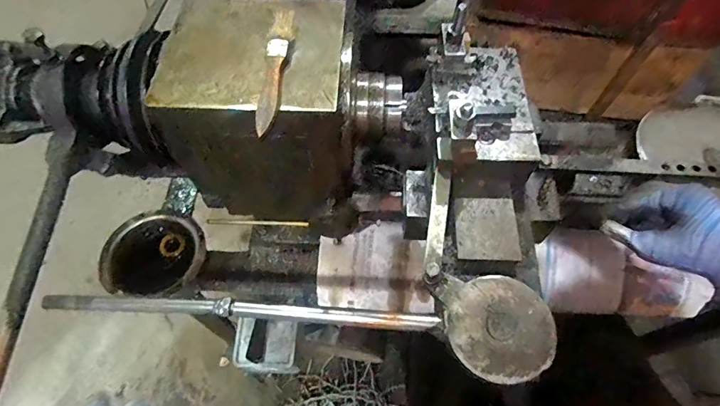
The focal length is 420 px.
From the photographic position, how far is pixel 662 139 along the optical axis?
527 millimetres

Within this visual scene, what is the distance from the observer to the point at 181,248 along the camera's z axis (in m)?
0.602

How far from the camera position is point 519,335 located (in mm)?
393

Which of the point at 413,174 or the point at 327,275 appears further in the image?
the point at 327,275

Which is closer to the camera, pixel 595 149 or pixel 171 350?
pixel 595 149

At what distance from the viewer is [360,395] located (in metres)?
1.151

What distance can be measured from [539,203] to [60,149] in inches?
20.86

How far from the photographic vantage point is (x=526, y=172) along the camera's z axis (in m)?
0.497

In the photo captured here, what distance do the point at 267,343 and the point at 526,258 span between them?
374 millimetres

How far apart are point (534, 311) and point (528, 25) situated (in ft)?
1.394

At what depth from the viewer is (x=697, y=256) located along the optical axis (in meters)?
0.345

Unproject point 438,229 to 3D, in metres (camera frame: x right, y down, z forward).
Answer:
(0.083, 0.028, 0.440)

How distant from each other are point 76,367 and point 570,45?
4.540 feet

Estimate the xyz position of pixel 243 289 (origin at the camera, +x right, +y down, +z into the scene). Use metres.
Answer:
(-0.169, 0.126, 0.604)

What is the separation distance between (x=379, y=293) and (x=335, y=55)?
0.343m

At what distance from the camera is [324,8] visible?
430 mm

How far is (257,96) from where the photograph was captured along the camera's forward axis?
1.202 ft

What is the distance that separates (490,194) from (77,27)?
1.553m

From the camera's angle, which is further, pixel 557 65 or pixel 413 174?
pixel 557 65

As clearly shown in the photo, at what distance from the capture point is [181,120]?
1.258 feet

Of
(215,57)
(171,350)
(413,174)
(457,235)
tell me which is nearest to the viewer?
(215,57)

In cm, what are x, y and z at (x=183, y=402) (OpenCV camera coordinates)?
(-51.8, 58.3, 121.8)

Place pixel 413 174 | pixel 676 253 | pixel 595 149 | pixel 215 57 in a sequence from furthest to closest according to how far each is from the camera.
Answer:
1. pixel 595 149
2. pixel 413 174
3. pixel 215 57
4. pixel 676 253
